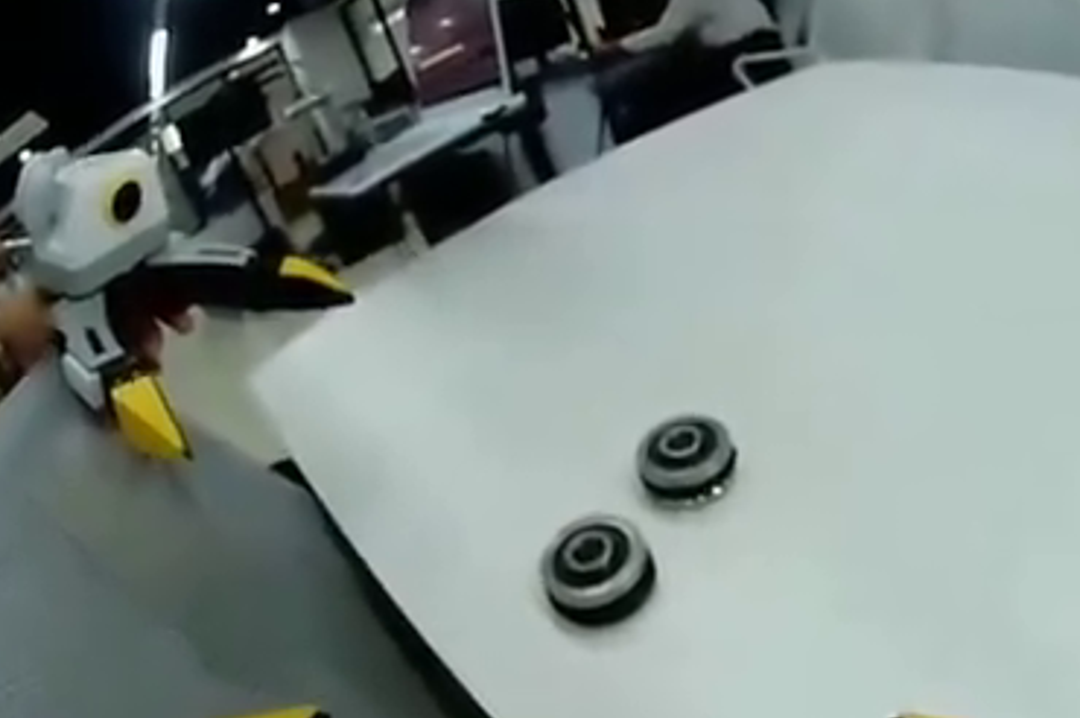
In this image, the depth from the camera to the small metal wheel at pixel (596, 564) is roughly 22.3 centimeters.
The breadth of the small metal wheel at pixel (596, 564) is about 4.0 centimeters.
